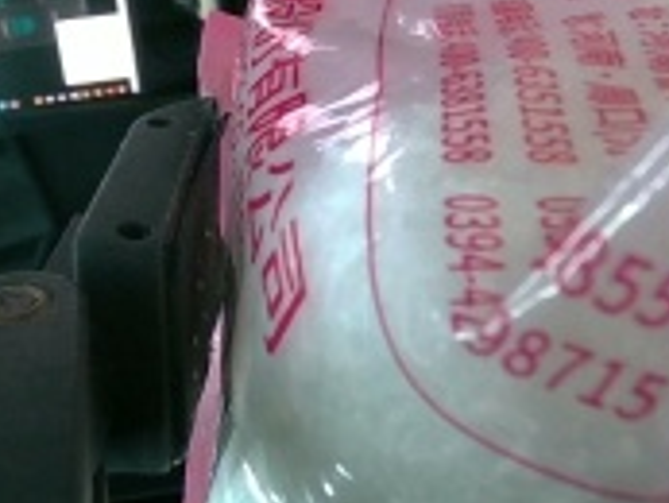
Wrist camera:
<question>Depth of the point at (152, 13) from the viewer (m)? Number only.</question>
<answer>1.99</answer>
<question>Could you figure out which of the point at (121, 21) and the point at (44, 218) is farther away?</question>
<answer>point at (44, 218)</answer>
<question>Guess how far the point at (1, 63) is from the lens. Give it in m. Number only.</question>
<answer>1.98</answer>
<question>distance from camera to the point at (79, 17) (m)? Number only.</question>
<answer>1.97</answer>
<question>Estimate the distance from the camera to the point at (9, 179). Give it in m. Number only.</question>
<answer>2.43</answer>
